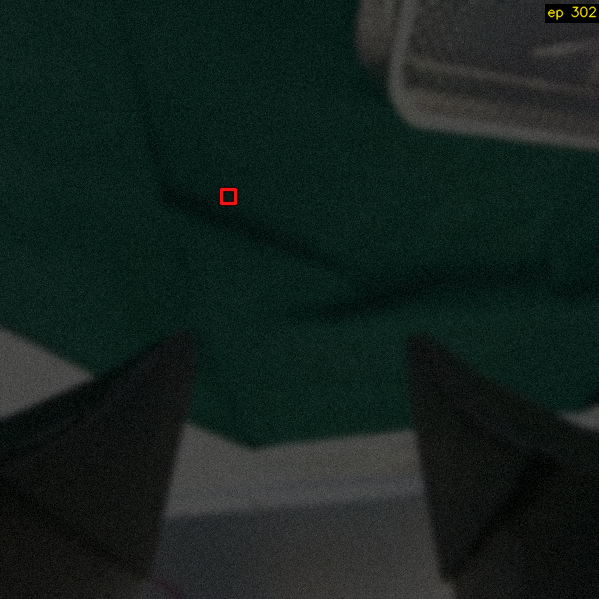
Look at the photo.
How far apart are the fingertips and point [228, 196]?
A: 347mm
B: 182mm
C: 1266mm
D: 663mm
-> B: 182mm
